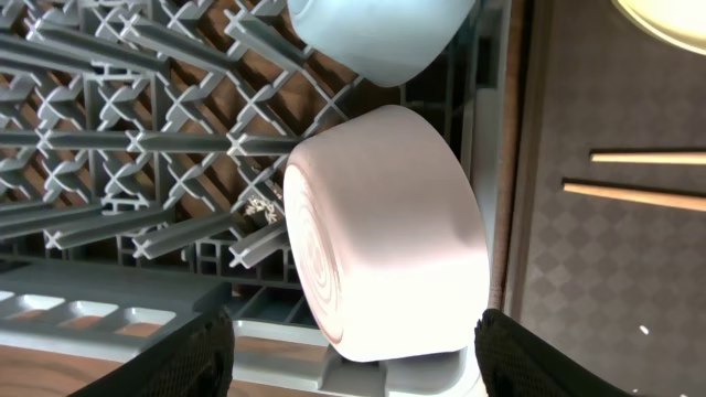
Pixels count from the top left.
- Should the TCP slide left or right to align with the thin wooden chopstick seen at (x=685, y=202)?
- Right.
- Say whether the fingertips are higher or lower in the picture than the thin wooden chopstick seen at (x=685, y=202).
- Lower.
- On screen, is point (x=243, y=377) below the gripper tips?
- Yes.
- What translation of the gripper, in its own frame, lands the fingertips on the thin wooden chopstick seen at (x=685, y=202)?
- 19.5 cm to the right, 2.2 cm down, 11.6 cm forward.
